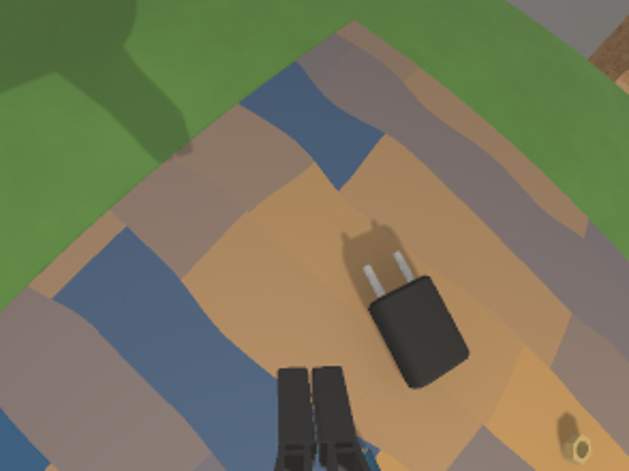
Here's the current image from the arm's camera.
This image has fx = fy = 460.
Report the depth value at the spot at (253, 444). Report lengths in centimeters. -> approximately 18.5 cm
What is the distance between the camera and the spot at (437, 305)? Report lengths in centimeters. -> approximately 21.5 cm
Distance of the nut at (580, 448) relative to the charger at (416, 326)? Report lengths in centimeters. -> approximately 14.1 cm
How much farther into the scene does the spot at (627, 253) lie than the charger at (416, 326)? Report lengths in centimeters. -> approximately 8.9 cm
